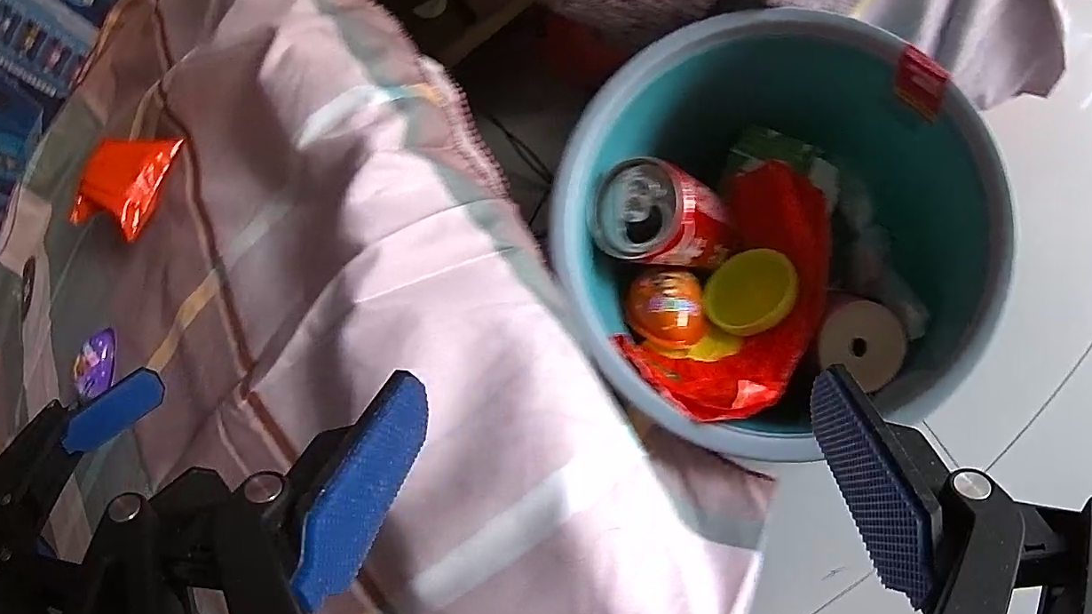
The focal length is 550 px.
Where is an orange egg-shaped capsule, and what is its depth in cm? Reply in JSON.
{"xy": [664, 305], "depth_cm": 29.0}
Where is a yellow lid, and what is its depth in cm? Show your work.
Location: (750, 291)
Opposite edges: (739, 252), (761, 332)
Size in the image = sqrt((761 - 739)^2 + (332 - 252)^2) = 83 px
Physical size ≈ 4.8 cm
Distance from the camera = focal length * physical size / size in the image = 550 * 4.8 / 83 = 31.8 cm
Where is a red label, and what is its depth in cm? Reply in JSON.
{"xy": [921, 85], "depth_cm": 25.5}
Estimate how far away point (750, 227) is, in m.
0.314
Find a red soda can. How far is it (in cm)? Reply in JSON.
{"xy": [660, 219], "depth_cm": 27.5}
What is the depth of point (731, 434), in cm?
22.0
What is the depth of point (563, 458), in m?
0.177
